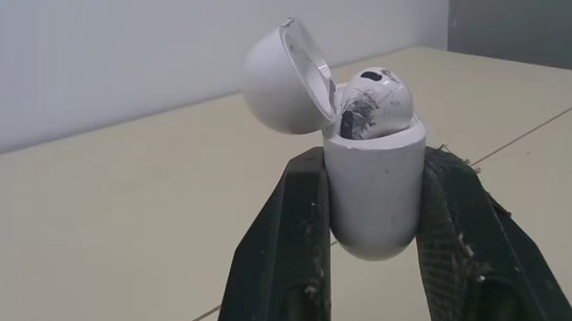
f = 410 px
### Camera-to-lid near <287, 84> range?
69 mm.

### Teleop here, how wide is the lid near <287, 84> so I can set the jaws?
17 mm.

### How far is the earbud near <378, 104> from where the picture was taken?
76 mm.

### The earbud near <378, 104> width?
13 mm.

